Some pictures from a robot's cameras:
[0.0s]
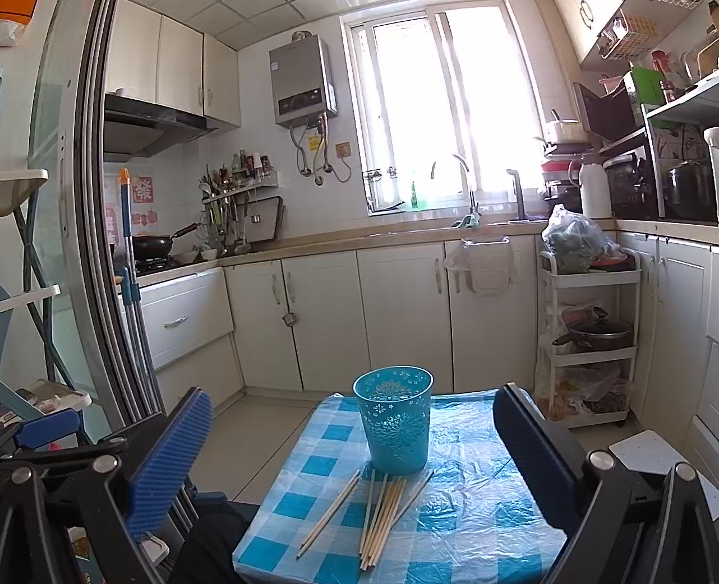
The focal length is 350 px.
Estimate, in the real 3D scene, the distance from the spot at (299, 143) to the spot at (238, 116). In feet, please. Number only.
1.8

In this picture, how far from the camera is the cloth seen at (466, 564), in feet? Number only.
1.0

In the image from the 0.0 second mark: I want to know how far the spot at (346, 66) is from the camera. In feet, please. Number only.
5.9

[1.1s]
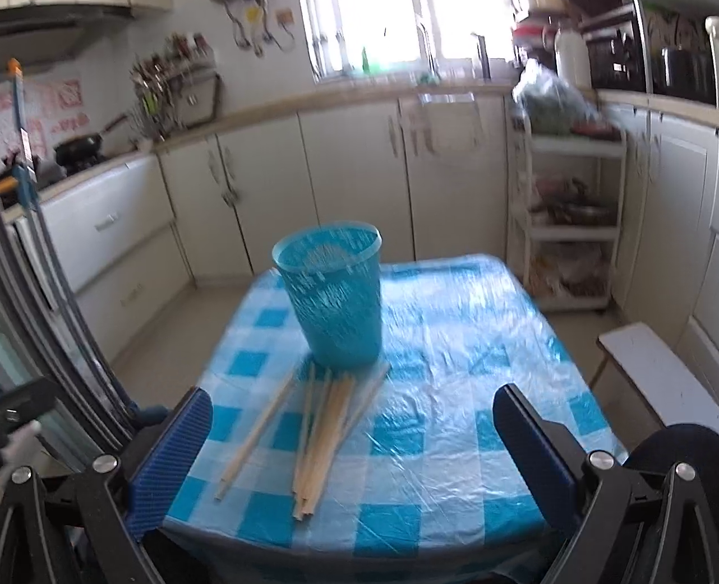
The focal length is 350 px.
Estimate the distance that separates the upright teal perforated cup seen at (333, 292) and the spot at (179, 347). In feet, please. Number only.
3.2

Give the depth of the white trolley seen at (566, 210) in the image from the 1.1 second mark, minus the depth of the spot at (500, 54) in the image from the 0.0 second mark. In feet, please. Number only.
-2.1

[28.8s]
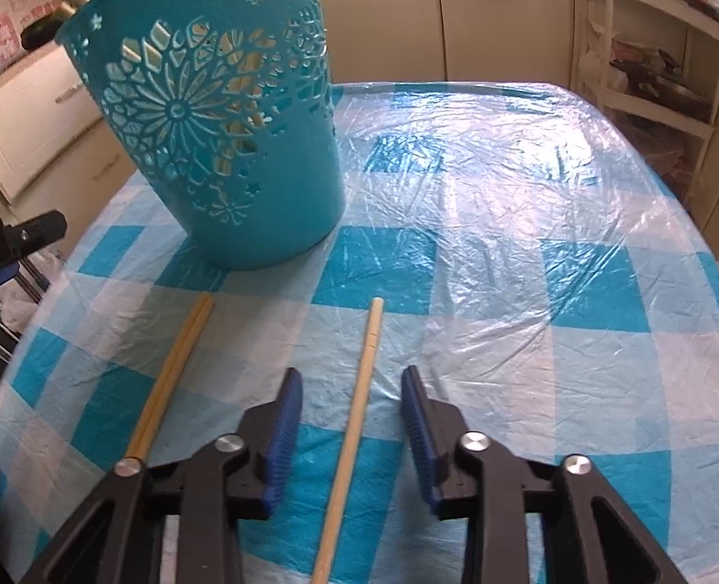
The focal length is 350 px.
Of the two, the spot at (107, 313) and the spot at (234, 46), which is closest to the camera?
spot at (234, 46)

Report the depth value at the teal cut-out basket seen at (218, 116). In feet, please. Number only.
0.4

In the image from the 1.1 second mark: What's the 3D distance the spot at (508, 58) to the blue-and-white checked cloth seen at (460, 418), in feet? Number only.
5.8

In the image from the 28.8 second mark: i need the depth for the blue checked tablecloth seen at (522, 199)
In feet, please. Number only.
0.6

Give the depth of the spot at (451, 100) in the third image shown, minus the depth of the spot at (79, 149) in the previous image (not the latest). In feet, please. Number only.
-2.5

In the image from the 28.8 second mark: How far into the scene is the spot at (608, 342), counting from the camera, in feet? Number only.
0.4

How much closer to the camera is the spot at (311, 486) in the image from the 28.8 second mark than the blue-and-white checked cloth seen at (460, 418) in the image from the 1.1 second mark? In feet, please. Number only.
0.8

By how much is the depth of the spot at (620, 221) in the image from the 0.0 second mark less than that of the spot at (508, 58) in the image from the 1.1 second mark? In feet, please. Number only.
1.0

